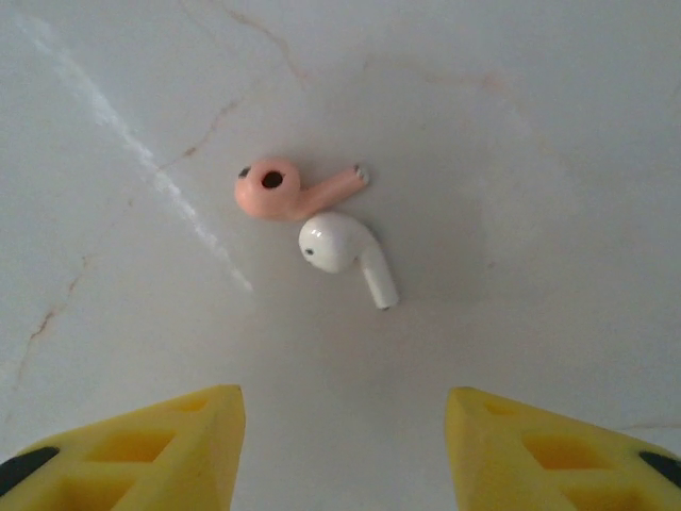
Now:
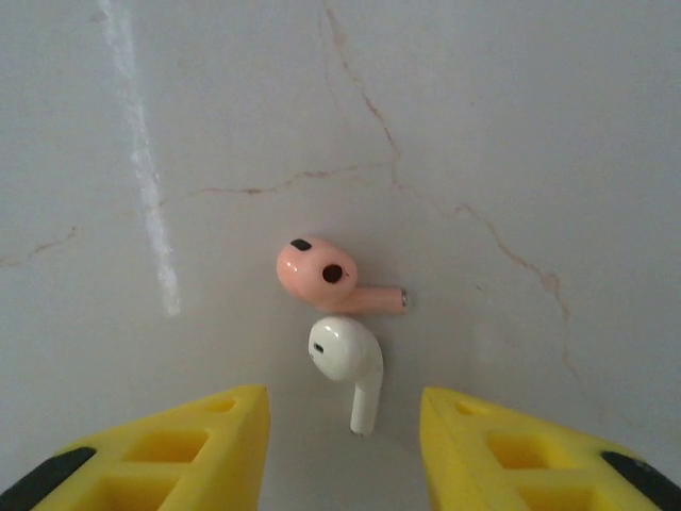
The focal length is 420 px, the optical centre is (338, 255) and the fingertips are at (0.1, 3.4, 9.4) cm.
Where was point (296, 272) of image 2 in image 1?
[245, 195]
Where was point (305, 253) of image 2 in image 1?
[247, 176]
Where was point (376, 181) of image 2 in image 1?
[281, 83]
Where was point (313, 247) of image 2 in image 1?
[251, 168]
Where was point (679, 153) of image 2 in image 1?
out of view
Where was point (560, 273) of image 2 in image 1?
[492, 68]
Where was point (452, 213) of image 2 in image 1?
[363, 71]
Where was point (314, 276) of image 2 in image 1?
[256, 190]
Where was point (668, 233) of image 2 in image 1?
out of view
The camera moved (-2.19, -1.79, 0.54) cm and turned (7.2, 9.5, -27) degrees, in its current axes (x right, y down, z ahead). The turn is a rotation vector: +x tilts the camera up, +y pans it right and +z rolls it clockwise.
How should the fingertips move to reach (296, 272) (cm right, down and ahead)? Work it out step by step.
Match in image 1: (245, 195)
Lens distortion: small
Without the rotation = (245, 195) rotated by (-7.2, -9.5, 27) degrees = (200, 192)
Disparity in x = 200 - 296 = -96 px
Pixels from centre = 200 - 338 = -138 px
Depth = (focal length * move right - pixels from centre * move ahead) / disparity = (420 * (-2.19) - (-138) * 0.54) / (-96) = (-919.8 - (-74.52)) / (-96) = -845.28 / (-96) = 8.8 cm
Right of the camera = (x - centre x) * depth / focal length = (296 - 338) * 8.8 / 420 = -0.9 cm
Down from the camera = (y - centre y) * depth / focal length = (272 - 255) * 8.8 / 420 = 0.4 cm
From the fingertips = (right, down, depth) - fingertips = (-0.9, 0.4, 8.8) - (0.1, 3.4, 9.4) = (-1.0, -3.0, -0.6) cm
Would the fingertips close on that exact spot? no
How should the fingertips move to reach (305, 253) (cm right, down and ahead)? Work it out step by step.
Match in image 1: (247, 176)
Lens distortion: small
Without the rotation = (247, 176) rotated by (-7.2, -9.5, 27) degrees = (212, 176)
Disparity in x = 212 - 305 = -93 px
Pixels from centre = 212 - 338 = -126 px
Depth = (focal length * move right - pixels from centre * move ahead) / disparity = (420 * (-2.19) - (-126) * 0.54) / (-93) = (-919.8 - (-68.04)) / (-93) = -851.76 / (-93) = 9.2 cm
Right of the camera = (x - centre x) * depth / focal length = (305 - 338) * 9.2 / 420 = -0.7 cm
Down from the camera = (y - centre y) * depth / focal length = (253 - 255) * 9.2 / 420 = 0.0 cm
From the fingertips = (right, down, depth) - fingertips = (-0.7, 0.0, 9.2) - (0.1, 3.4, 9.4) = (-0.8, -3.4, -0.2) cm
Would the fingertips close on that exact spot? no
